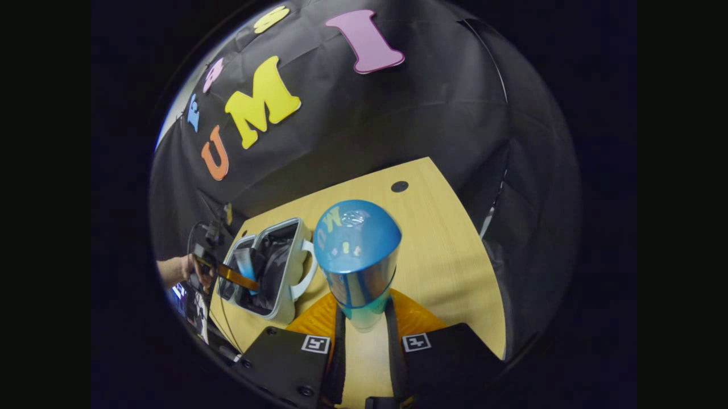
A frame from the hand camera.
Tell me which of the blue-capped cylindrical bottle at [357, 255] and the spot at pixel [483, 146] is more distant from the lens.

spot at pixel [483, 146]

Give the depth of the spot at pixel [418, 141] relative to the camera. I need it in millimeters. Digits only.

632

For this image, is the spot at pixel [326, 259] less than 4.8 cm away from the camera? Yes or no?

no

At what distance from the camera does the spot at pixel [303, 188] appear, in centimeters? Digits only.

80.2

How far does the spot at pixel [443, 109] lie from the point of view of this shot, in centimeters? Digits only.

52.4

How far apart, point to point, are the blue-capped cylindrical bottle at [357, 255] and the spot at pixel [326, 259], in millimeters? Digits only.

13

